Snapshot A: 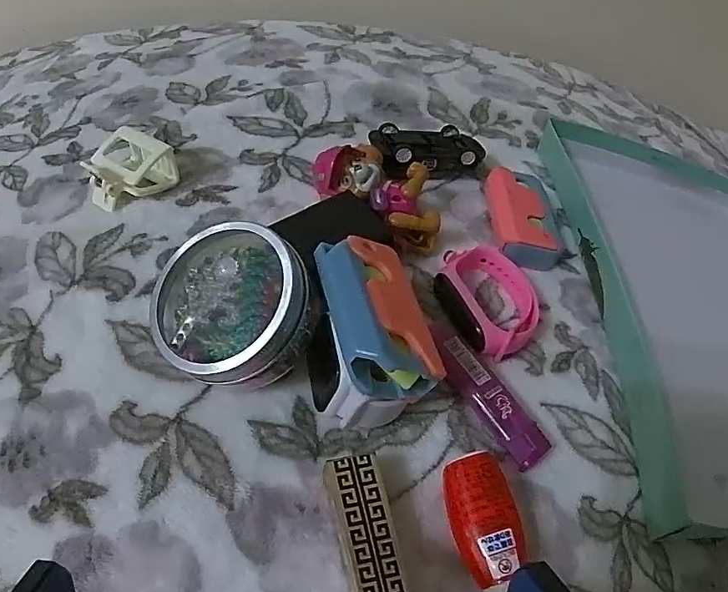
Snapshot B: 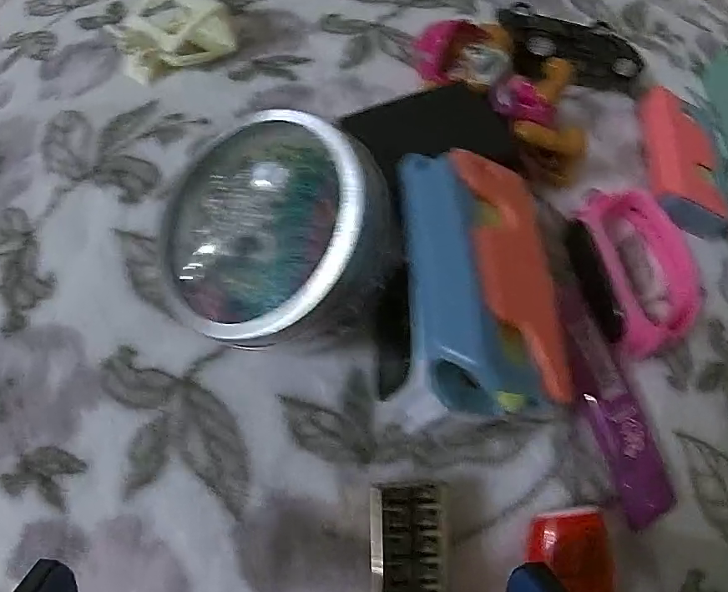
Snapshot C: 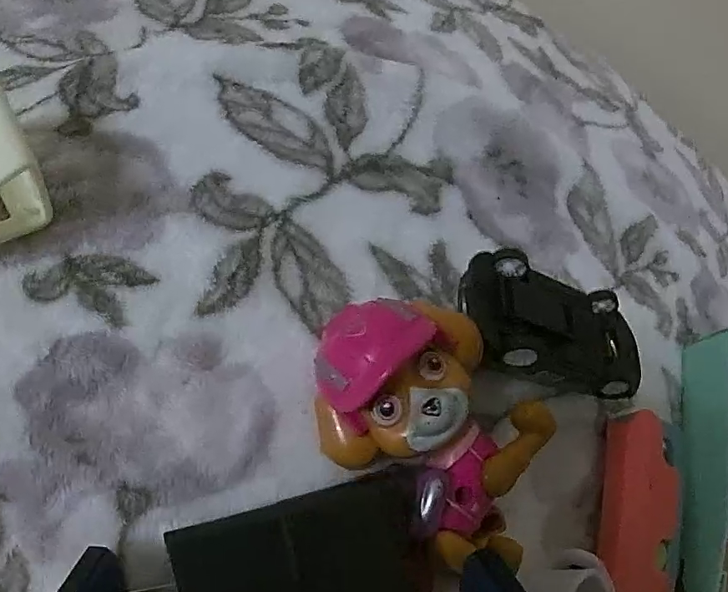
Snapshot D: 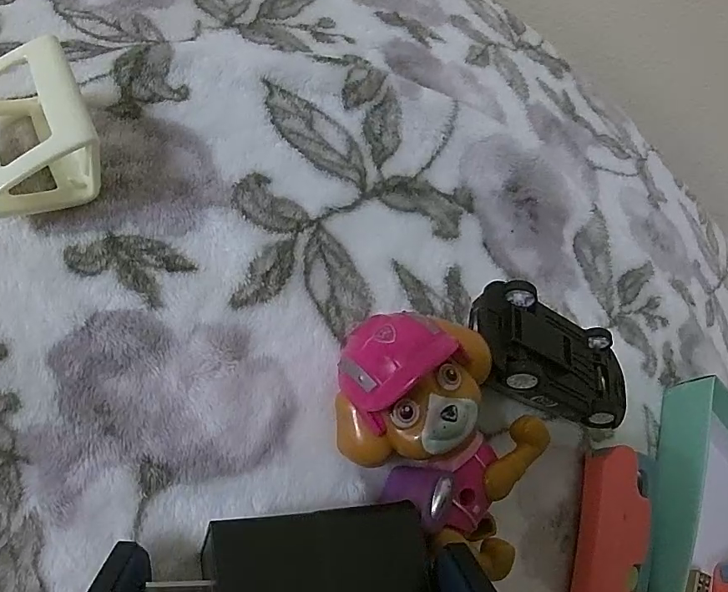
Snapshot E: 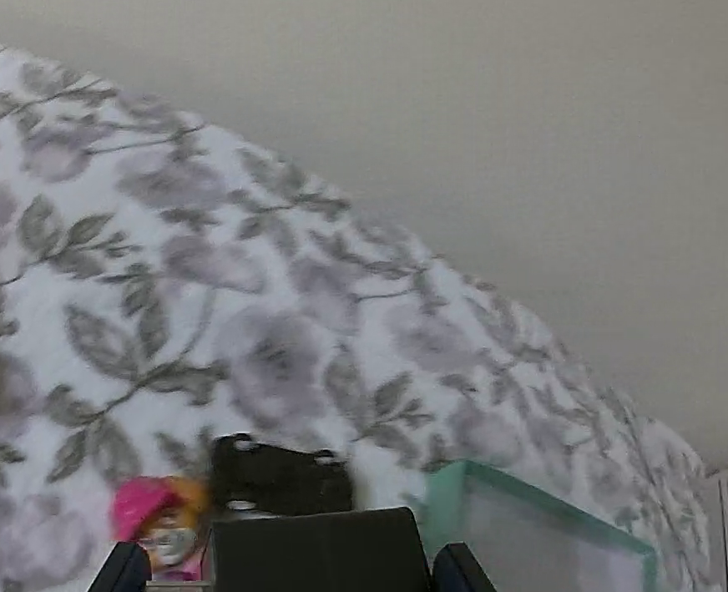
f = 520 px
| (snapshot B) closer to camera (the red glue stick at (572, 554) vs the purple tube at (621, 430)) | The red glue stick |
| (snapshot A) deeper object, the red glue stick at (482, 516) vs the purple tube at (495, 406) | The purple tube |
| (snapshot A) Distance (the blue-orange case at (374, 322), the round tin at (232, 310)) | 5.8 cm |
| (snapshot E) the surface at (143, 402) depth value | 23.1 cm |
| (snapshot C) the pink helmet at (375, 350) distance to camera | 10.9 cm |
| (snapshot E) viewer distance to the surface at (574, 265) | 43.8 cm |
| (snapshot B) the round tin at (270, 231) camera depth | 13.5 cm |
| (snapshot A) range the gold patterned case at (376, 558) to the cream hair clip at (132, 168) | 25.2 cm |
